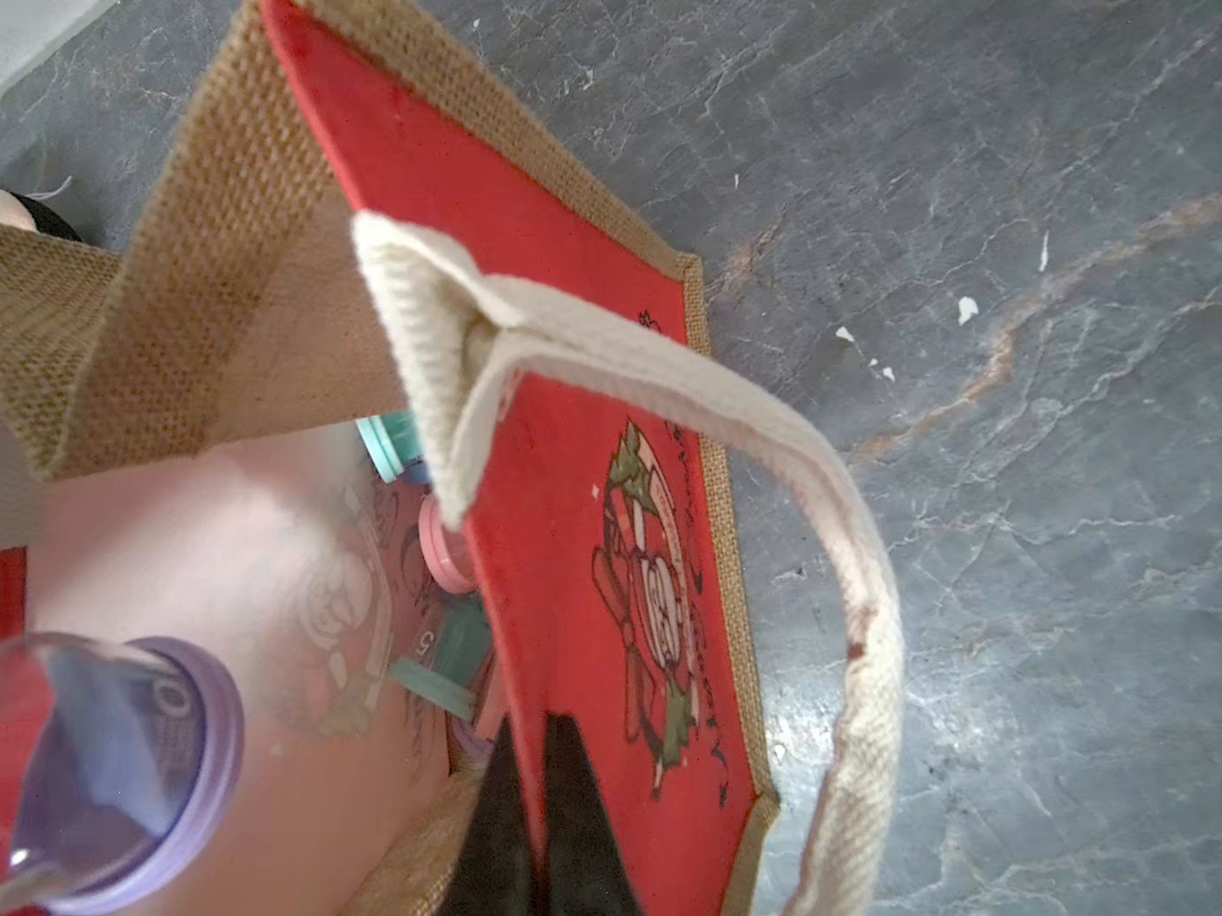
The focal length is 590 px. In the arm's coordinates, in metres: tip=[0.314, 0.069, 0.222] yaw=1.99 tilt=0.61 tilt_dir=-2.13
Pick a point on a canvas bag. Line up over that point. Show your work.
Canvas bag: at (214, 339)
Where the gripper would land: (669, 585)
Offset right in the picture: about -0.073 m
Offset up in the picture: about 0.063 m
Picture right, in the arm's axes = (cos(yaw), sin(yaw)) = (cos(1.99), sin(1.99)) = (-0.407, 0.913)
Picture up, in the arm's axes = (-sin(yaw), cos(yaw)) = (-0.913, -0.407)
Move = offset right * picture right + offset up * picture up = -0.073 * (-0.407, 0.913) + 0.063 * (-0.913, -0.407) = (-0.028, -0.092) m
New position = tip + move = (0.314, 0.069) + (-0.028, -0.092) = (0.286, -0.023) m
Distance to move = sqrt((-0.028)^2 + (-0.092)^2) = 0.096 m
Lined up already (within 0.02 m)? 0.096 >= 0.02, so no
